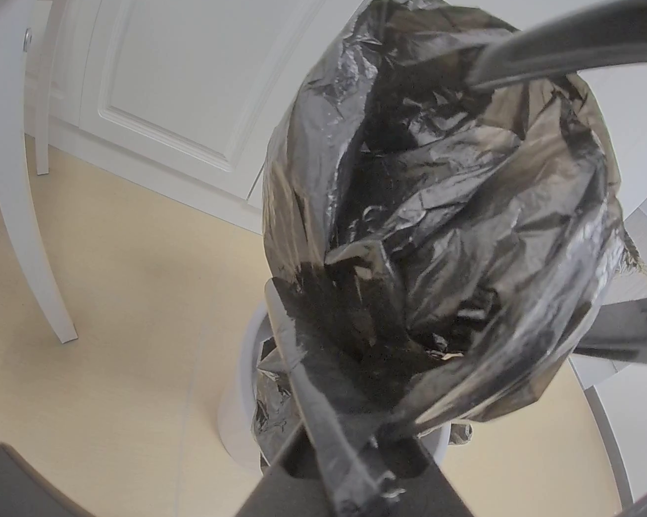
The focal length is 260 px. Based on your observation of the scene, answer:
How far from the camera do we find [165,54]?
31.2cm

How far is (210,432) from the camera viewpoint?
12.19 inches

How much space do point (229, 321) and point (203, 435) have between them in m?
0.191

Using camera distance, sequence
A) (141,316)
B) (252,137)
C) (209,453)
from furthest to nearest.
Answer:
(252,137)
(141,316)
(209,453)

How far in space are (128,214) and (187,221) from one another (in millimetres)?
124

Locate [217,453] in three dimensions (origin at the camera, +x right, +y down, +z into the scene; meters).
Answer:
(-0.152, 0.269, 0.295)

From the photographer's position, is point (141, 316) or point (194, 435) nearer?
point (194, 435)

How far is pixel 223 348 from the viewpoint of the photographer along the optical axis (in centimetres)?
40.0

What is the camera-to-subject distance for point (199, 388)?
342mm

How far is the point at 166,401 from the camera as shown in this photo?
0.304 meters

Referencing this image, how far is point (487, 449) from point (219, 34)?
41.98 inches

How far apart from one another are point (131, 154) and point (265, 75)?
32.7cm

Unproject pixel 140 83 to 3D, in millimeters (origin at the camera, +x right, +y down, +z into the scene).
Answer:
(-329, -300, 342)

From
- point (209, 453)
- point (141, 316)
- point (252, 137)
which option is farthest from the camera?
point (252, 137)

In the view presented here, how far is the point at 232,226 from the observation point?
0.578 meters

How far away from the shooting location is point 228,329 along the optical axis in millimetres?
426

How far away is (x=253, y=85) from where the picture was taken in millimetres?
366

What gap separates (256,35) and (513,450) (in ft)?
3.786

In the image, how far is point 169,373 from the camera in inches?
13.00

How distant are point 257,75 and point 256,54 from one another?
1.33 inches

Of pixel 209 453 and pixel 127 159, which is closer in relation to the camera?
pixel 209 453

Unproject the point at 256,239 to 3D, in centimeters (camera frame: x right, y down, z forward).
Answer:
(-15.7, -4.3, 59.0)

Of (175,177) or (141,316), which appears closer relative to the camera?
(141,316)
